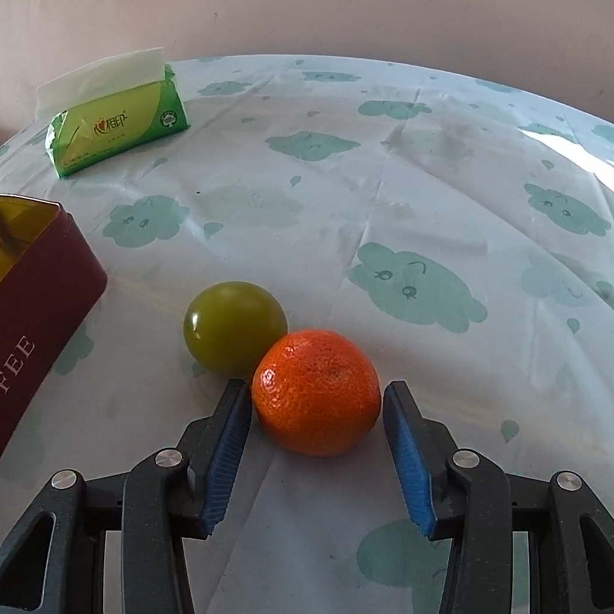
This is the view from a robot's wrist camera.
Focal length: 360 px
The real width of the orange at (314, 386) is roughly 3.9 centimetres.
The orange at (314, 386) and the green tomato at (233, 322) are 3.7 centimetres apart.
